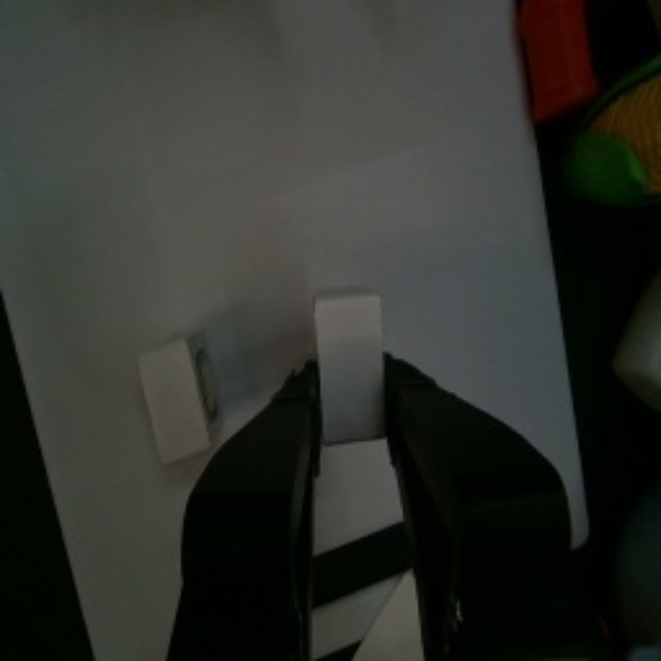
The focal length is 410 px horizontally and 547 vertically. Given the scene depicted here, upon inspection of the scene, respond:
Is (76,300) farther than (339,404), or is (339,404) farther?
(76,300)

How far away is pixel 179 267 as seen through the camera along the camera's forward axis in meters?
0.208

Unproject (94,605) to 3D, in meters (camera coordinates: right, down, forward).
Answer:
(-0.125, 0.109, 0.211)

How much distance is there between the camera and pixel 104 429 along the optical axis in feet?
0.679

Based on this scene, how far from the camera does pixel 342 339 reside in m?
0.124

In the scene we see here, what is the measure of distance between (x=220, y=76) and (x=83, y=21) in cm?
6.9

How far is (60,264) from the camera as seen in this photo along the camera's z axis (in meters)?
0.201

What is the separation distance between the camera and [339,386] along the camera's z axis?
0.125 metres

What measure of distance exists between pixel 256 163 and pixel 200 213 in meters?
0.035

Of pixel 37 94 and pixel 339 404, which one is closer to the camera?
pixel 339 404

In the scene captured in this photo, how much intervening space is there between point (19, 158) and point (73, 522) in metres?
0.140

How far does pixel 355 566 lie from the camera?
231 millimetres

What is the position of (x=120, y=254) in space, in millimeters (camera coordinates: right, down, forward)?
(-108, -28, 205)

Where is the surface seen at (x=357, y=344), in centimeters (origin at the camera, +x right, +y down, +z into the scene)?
(0.8, 0.4, 12.4)

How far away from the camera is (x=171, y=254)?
20.8cm

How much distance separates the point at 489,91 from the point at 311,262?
12.6 cm

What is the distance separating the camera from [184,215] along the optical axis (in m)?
0.208

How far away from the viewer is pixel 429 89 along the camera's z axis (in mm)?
225

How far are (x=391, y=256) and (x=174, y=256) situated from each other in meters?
0.115

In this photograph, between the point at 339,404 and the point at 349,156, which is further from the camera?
the point at 349,156

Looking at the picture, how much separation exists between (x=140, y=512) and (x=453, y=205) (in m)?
0.209
